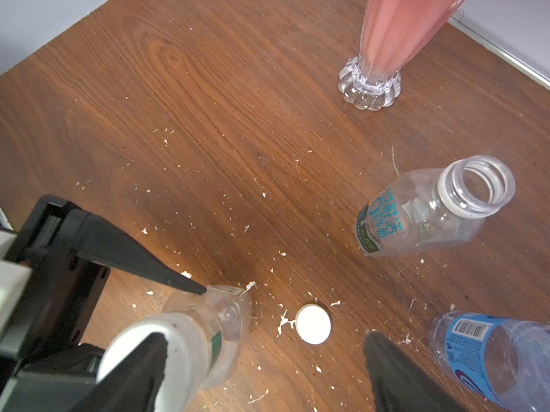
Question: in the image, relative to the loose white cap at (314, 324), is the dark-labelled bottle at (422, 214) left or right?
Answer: right

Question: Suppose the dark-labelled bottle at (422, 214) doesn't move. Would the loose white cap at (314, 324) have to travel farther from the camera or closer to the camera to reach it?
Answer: closer

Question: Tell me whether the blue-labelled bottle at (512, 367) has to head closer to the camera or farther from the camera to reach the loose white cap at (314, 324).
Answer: farther

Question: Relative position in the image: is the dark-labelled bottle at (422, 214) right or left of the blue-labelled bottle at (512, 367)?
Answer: left

